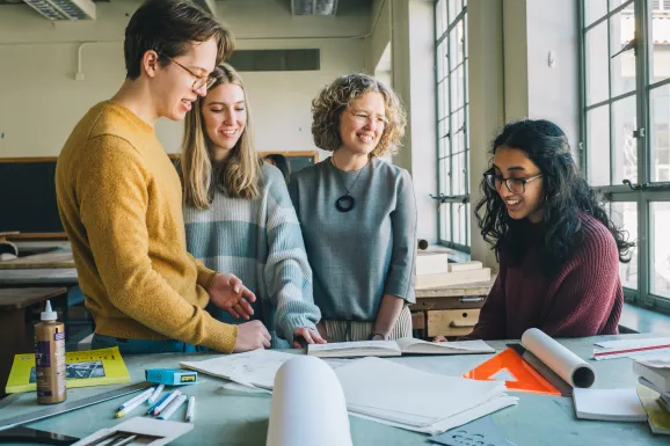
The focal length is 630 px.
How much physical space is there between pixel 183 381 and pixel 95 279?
1.03 feet

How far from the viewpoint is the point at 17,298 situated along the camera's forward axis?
3.14 m

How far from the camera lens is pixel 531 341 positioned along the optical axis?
54.9 inches

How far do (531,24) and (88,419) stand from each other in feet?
8.84

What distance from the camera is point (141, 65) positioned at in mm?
1415

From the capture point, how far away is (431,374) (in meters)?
1.25

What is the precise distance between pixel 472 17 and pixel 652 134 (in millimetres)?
1539

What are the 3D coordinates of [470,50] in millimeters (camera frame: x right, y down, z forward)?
(796, -1017, 3717)

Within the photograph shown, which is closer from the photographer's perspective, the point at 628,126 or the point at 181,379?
the point at 181,379

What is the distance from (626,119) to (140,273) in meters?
2.24

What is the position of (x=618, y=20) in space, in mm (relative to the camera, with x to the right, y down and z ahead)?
(1238, -886, 2754)

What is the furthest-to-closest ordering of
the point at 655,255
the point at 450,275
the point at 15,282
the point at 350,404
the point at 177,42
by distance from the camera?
the point at 15,282
the point at 450,275
the point at 655,255
the point at 177,42
the point at 350,404

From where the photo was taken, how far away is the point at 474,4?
360 centimetres

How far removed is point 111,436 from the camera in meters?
0.96

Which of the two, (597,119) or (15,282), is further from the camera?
(15,282)

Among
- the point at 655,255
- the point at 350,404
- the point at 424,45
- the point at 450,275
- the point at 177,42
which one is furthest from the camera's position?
the point at 424,45

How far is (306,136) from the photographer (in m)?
8.13

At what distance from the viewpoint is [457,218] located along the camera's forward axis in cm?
538

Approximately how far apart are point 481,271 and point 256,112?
5399 mm

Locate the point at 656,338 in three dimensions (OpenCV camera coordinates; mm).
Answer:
(775, 279, 1518)

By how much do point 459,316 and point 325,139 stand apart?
1359mm

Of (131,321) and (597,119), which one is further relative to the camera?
(597,119)

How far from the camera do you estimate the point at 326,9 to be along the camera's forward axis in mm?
7472
